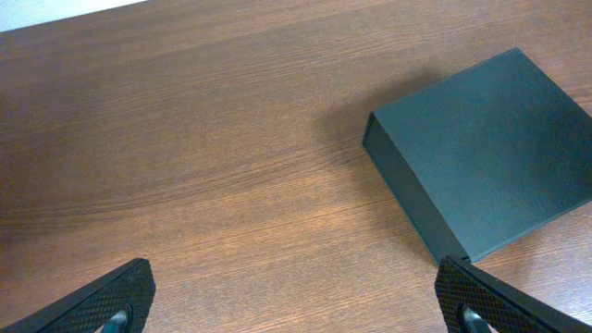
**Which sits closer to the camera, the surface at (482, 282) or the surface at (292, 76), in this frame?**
surface at (482, 282)

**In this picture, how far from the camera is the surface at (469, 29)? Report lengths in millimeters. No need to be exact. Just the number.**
485

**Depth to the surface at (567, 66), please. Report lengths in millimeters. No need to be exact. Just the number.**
443

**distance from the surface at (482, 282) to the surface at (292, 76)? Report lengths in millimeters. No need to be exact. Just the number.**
434

